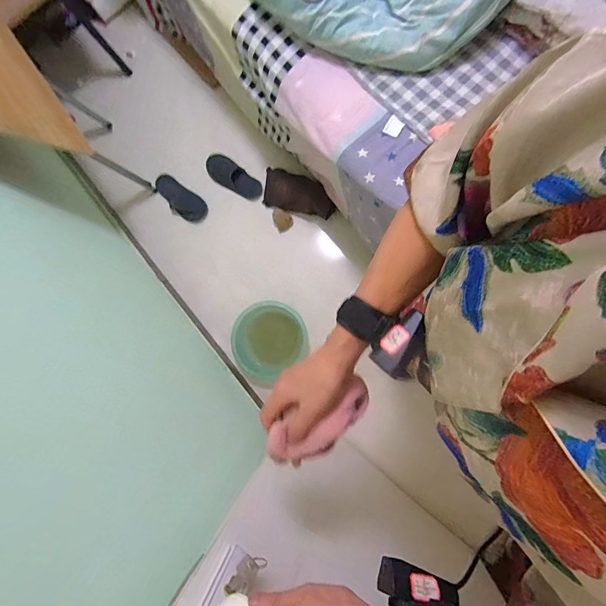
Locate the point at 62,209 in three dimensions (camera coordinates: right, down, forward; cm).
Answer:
(-77.4, -30.2, 112.1)

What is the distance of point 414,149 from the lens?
88.2 centimetres

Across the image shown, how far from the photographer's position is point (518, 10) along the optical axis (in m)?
0.83

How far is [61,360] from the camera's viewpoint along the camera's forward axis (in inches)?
31.11

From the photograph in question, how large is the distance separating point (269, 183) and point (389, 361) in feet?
4.03

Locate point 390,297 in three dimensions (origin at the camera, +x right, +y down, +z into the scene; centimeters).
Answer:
(9.2, -0.6, 36.5)

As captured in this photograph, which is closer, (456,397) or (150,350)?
(456,397)

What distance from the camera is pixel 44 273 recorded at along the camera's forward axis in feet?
2.95

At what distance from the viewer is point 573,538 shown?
209 millimetres

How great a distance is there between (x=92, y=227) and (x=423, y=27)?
1.16m

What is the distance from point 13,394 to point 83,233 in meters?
0.65

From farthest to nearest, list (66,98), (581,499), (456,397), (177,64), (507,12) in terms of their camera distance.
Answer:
(177,64) → (66,98) → (507,12) → (456,397) → (581,499)

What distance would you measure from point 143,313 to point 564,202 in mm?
1151

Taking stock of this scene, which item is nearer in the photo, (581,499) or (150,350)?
(581,499)

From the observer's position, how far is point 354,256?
146.2cm

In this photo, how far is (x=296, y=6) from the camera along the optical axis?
850 millimetres

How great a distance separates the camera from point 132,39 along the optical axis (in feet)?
5.51

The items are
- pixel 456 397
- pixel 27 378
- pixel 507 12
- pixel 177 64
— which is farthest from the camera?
pixel 177 64

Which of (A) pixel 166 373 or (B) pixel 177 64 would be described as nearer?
(A) pixel 166 373

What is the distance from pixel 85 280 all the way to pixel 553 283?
3.671ft

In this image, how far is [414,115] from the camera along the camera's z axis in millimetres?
888

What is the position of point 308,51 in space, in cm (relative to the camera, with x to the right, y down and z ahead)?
(1.6, -68.6, 94.6)

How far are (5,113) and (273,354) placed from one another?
3.361 ft
